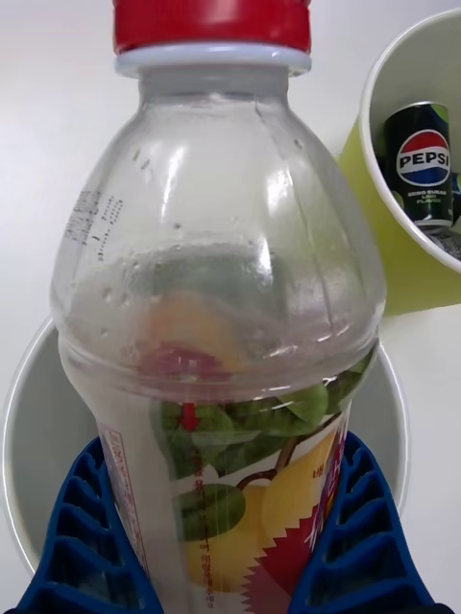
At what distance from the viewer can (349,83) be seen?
1.588 ft

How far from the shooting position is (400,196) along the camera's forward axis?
32.5cm

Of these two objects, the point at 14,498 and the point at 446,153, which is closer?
the point at 14,498

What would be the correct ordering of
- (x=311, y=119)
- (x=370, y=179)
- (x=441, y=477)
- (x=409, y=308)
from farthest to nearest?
(x=311, y=119)
(x=441, y=477)
(x=409, y=308)
(x=370, y=179)

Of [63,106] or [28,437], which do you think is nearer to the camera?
[28,437]

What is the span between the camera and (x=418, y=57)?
0.920ft

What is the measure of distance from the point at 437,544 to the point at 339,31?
0.636 metres

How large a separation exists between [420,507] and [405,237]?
327mm

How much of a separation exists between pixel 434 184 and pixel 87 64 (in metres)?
0.426

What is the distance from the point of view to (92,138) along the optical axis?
445 millimetres

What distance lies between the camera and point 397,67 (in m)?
0.277

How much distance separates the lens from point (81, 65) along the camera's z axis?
1.513 ft

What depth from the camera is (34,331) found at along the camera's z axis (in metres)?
0.401

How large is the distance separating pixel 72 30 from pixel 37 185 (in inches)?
8.47

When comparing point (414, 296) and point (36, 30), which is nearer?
point (414, 296)

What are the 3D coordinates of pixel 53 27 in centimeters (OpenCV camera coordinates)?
(-22.0, -35.3, 46.8)

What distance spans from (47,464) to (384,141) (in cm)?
37.1

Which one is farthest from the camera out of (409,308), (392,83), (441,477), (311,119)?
(311,119)

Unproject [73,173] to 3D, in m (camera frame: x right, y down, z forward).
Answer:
(-0.181, -0.158, 0.436)

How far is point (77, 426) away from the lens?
0.244 m

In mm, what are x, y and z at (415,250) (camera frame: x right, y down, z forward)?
(119, -37, 239)

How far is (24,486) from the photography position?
0.183 meters

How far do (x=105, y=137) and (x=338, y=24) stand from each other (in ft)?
1.140
